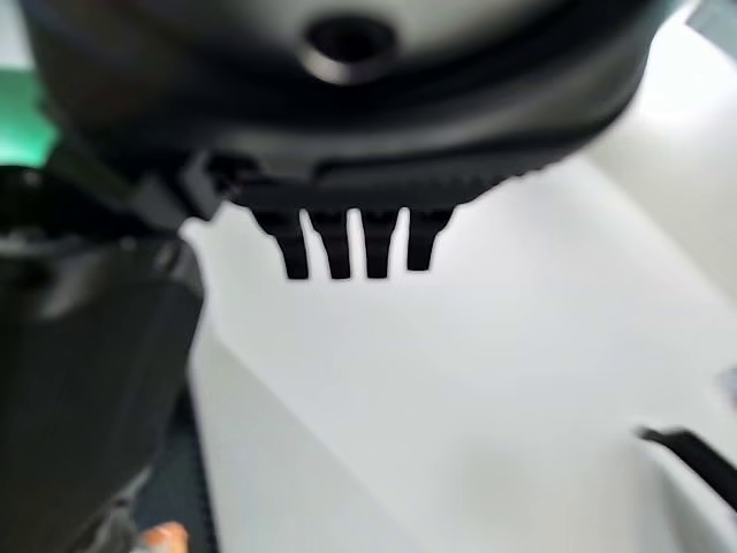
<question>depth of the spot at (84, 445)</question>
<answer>Roughly 0.062 metres.</answer>
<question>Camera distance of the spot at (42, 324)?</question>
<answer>Roughly 0.051 metres.</answer>
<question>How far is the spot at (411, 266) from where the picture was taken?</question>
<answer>Roughly 0.141 metres.</answer>
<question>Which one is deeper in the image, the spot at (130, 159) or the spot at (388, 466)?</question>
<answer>The spot at (388, 466).</answer>
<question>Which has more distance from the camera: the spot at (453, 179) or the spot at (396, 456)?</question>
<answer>The spot at (396, 456).</answer>
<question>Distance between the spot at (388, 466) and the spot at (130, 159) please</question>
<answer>Roughly 0.719 metres.</answer>
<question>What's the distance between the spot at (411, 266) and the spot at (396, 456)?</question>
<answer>Roughly 0.639 metres.</answer>
